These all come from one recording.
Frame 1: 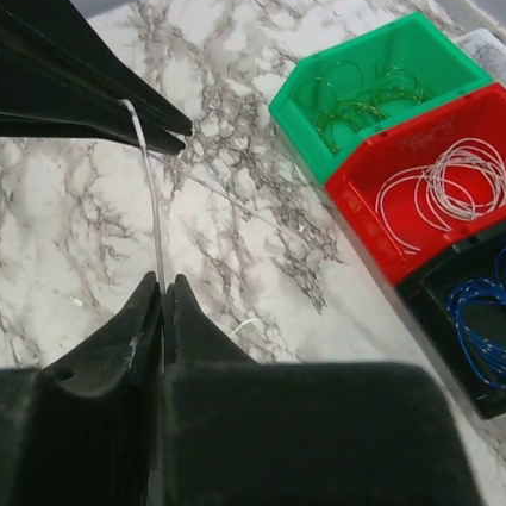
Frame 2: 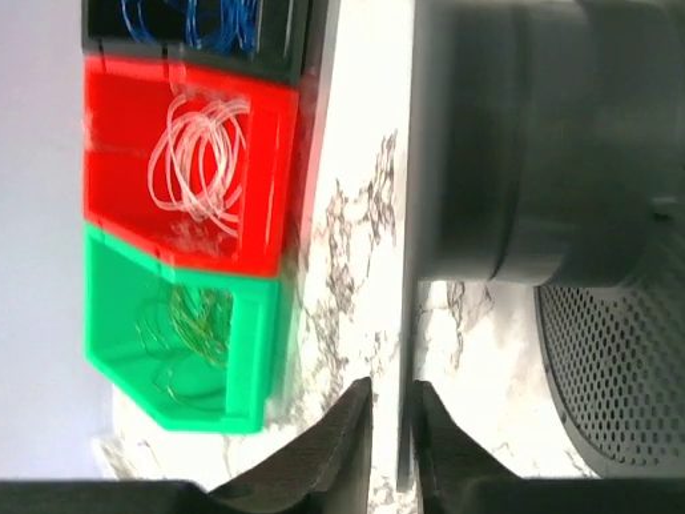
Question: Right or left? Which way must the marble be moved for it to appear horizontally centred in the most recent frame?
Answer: Left.

